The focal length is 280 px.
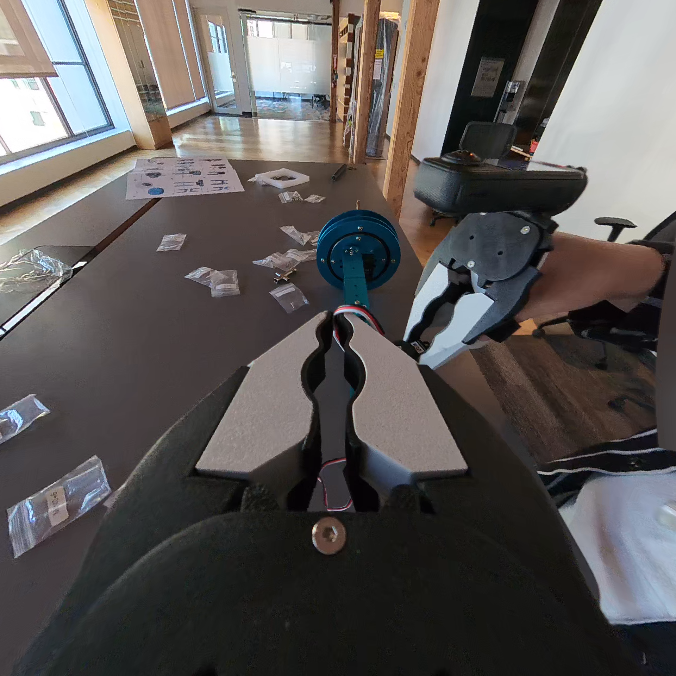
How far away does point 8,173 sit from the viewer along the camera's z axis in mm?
3063

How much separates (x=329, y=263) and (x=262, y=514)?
1.273 feet

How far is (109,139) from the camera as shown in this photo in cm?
459.6

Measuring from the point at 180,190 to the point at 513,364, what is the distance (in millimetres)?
1863

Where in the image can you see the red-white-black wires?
(362, 309)

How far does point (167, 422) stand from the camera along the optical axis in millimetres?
276

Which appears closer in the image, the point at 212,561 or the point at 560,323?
the point at 212,561

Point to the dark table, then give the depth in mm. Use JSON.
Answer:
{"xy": [146, 292], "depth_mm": 425}

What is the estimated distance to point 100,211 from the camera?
2.088 ft

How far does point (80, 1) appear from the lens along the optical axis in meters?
4.142

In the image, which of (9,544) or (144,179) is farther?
(144,179)

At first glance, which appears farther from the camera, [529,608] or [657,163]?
[657,163]

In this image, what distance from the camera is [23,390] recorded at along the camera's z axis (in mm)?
294

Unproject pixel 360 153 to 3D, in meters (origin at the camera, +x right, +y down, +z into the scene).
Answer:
(0.353, -2.954, 4.546)

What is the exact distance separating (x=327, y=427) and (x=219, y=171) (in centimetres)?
95.0

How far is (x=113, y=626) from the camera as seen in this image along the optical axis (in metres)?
0.041

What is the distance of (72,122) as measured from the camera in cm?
427.2

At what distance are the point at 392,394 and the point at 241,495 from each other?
47 mm

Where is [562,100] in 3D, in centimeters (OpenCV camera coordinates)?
(197.6, -209.4, 250.0)
